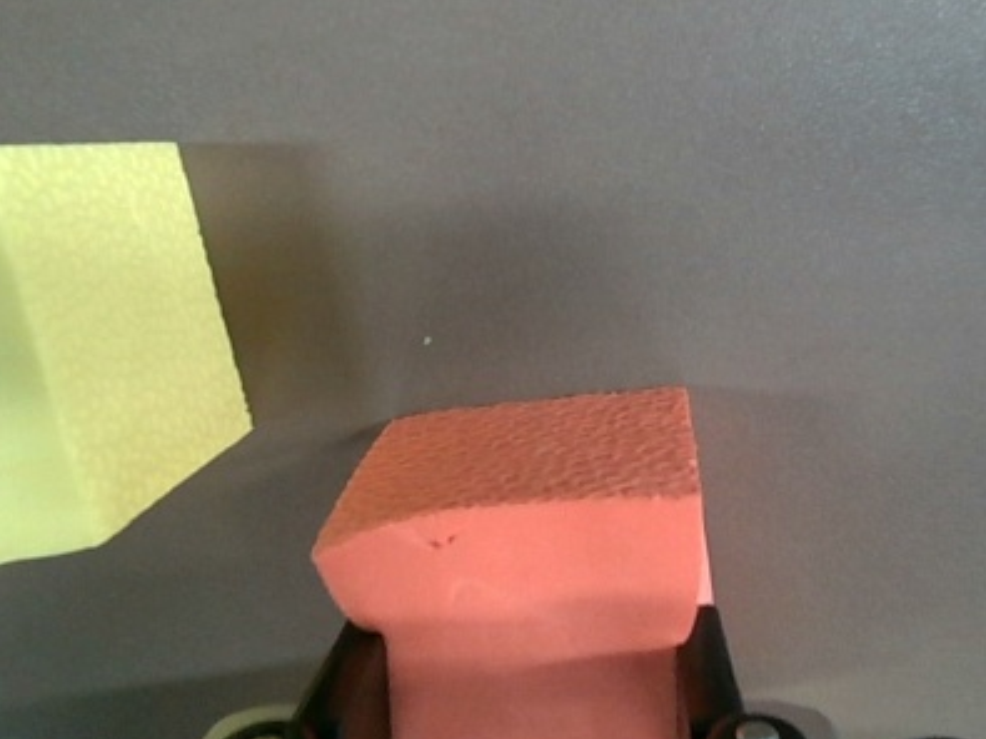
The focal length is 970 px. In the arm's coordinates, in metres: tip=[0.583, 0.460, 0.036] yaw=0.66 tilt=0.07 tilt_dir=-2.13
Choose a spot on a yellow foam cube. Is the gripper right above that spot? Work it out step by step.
Yellow foam cube: pixel (18, 370)
Spot straight below the gripper: (533, 652)
Error right in the image ≈ -0.070 m
Error up in the image ≈ 0.054 m
Image right, in the arm's axes = (cos(yaw), sin(yaw)) = (cos(0.66), sin(0.66)) = (0.790, 0.613)
Image up, in the arm's axes = (-sin(yaw), cos(yaw)) = (-0.613, 0.790)
Move = error right * image right + error up * image up = -0.070 * (0.790, 0.613) + 0.054 * (-0.613, 0.790) = (-0.088, 0.000) m
Target = tip + move = (0.583, 0.460) + (-0.088, 0.000) = (0.495, 0.460) m
Length of the move = sqrt((-0.088)^2 + 0.000^2) = 0.088 m
Lined up (within 0.02 m)? 0.088 >= 0.02, so no
